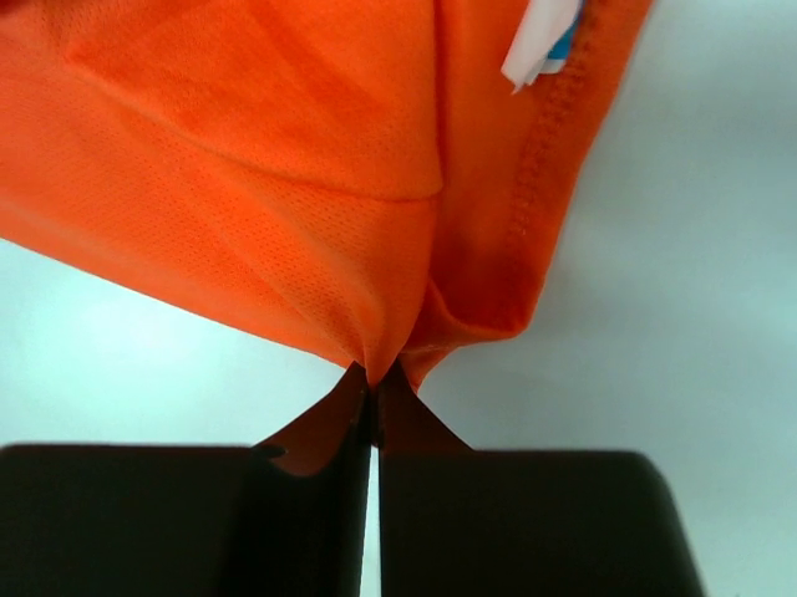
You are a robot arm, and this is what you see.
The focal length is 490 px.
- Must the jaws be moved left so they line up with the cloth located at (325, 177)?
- Yes.
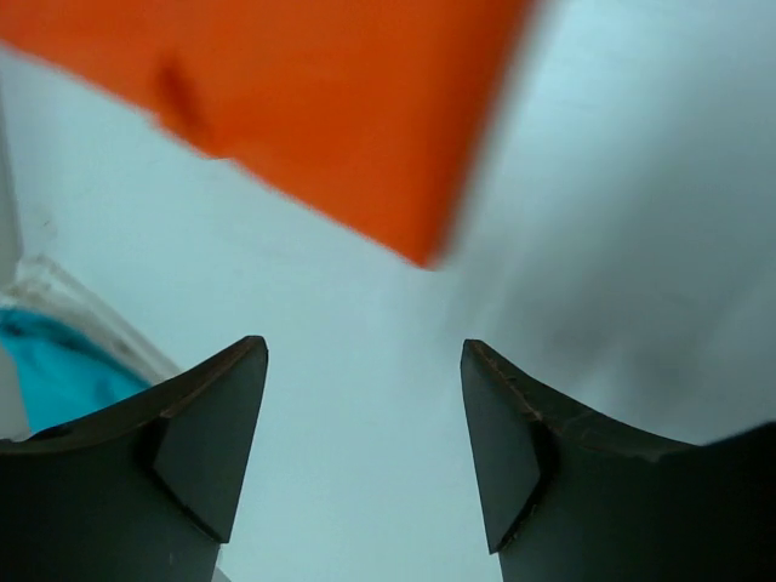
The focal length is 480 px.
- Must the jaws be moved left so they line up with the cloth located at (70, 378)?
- Yes.
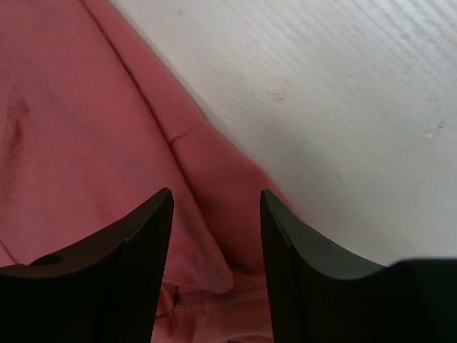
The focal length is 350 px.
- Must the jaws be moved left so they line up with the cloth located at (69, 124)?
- Yes.
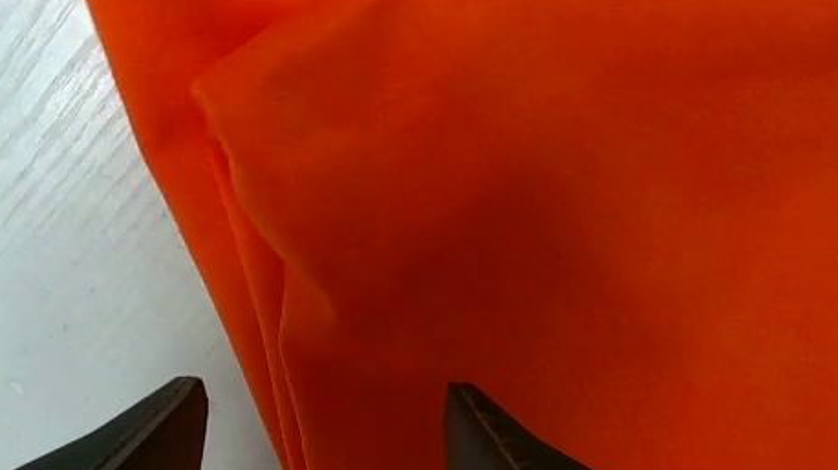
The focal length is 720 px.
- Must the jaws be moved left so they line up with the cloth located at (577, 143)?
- No.
